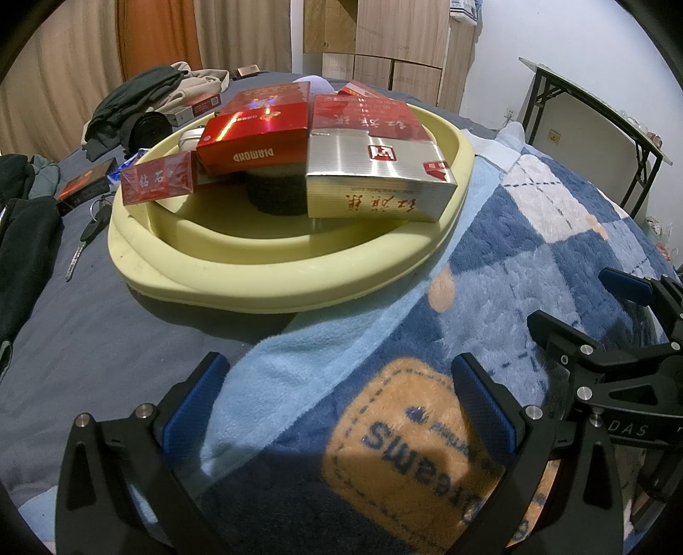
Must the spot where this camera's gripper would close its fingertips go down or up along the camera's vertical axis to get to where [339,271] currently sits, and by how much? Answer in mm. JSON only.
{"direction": "up", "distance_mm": 38}

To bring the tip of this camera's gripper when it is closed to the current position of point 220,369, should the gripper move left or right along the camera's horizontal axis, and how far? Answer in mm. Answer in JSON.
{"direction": "left", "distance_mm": 48}

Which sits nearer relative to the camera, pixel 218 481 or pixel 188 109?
pixel 218 481

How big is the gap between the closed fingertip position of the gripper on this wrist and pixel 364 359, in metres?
0.027

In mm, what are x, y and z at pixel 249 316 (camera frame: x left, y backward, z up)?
(42, -120, -17)

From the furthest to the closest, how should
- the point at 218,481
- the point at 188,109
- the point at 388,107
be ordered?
the point at 188,109 → the point at 388,107 → the point at 218,481

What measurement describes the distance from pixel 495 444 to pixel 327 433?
2.40 inches

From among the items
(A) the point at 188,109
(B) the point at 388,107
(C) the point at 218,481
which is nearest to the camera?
(C) the point at 218,481

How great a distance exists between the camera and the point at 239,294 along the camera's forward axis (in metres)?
0.092

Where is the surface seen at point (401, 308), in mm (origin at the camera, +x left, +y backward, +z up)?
(-29, -119, -12)

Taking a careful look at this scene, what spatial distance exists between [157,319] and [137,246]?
0.131 ft

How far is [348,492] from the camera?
74 millimetres

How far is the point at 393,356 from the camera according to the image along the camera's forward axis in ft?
0.353

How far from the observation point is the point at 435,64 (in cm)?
119.5

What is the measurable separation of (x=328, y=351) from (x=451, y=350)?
55 mm

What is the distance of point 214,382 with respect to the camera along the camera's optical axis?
92 mm

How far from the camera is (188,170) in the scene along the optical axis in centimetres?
10.7

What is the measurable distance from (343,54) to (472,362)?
2336 millimetres

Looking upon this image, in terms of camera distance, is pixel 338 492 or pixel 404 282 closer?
pixel 338 492

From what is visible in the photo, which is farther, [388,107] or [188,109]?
[188,109]

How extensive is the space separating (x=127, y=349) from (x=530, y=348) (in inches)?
8.28

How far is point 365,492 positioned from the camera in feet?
0.242

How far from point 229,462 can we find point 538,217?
0.813 ft

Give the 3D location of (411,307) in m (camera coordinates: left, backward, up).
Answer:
(-0.035, -0.120, -0.012)

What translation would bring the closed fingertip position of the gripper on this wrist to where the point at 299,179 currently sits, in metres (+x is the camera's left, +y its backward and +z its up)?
(0.020, -0.003, 0.089)

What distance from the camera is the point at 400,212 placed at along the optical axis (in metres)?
0.100

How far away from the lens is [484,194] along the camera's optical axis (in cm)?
17.4
